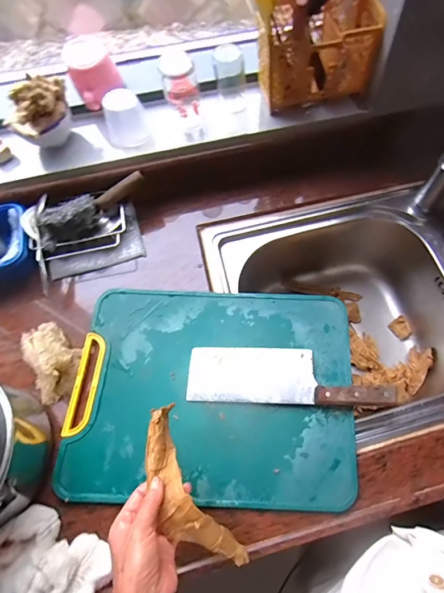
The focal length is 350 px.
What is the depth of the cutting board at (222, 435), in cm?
50.4
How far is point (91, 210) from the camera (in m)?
0.56
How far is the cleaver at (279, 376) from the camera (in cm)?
49.9
